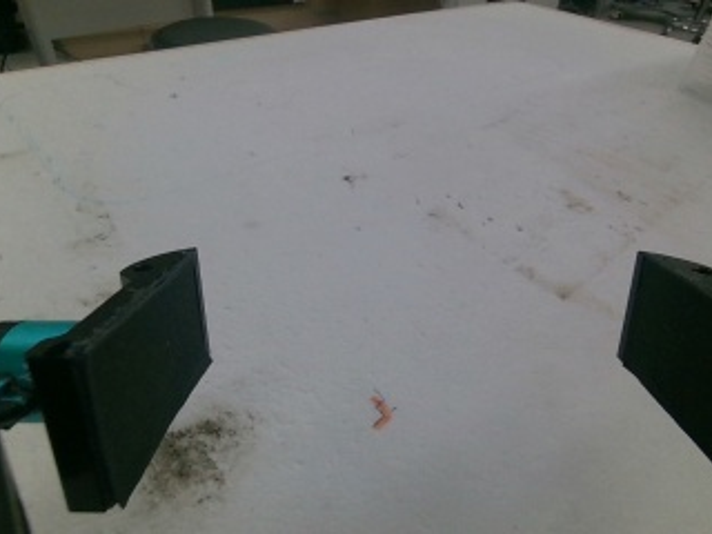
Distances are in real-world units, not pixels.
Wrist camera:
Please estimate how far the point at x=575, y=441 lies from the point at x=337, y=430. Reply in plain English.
Looks like 6.9cm.
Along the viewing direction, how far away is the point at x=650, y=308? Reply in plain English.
It's 9.4cm away.
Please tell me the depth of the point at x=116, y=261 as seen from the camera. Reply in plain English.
Roughly 19.2cm from the viewpoint.
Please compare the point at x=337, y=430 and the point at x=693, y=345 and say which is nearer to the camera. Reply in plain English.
The closer one is the point at x=693, y=345.
